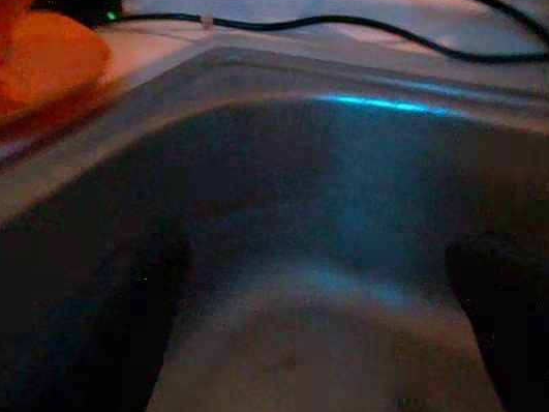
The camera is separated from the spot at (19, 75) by 27.6 cm.
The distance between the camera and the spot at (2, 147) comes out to 22.3 cm.
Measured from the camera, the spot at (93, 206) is 21.8 cm away.
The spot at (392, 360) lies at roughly 30.5 cm from the camera.
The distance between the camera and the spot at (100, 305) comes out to 6.9 cm.
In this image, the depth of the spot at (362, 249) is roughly 32.2 cm.
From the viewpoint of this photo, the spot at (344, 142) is 28.1 cm away.
